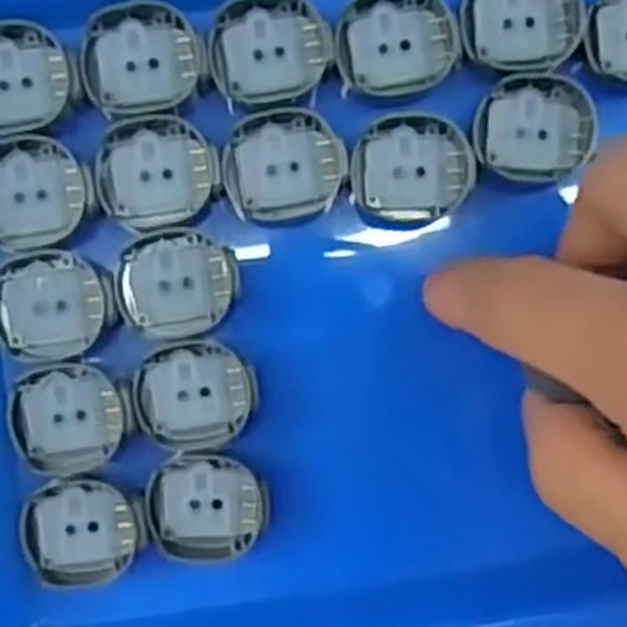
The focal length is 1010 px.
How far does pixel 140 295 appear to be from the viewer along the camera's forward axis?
0.239 m

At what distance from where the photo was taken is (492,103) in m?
0.244

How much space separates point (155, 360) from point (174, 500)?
0.110ft

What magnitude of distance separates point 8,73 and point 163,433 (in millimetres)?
92

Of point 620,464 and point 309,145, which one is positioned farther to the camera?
point 309,145

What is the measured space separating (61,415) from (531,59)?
141 millimetres

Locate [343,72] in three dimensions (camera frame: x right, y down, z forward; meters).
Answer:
(0.007, -0.057, 0.242)

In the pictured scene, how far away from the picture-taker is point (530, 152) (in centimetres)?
24.4

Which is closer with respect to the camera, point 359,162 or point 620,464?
point 620,464

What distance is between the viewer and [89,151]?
238 millimetres

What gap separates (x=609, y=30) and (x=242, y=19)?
88 millimetres

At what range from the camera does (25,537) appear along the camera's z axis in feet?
0.773

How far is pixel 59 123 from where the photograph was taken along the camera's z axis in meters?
0.236

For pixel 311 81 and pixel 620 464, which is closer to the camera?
pixel 620 464

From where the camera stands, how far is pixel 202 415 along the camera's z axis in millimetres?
240

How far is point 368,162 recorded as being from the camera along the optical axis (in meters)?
0.242

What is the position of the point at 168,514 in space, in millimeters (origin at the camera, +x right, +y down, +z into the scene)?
(-35, 48, 240)

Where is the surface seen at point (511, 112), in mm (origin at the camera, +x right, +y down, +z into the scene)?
(48, -48, 244)

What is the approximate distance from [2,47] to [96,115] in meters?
0.026

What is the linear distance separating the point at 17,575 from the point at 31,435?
3.2 centimetres

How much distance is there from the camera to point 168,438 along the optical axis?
0.785ft
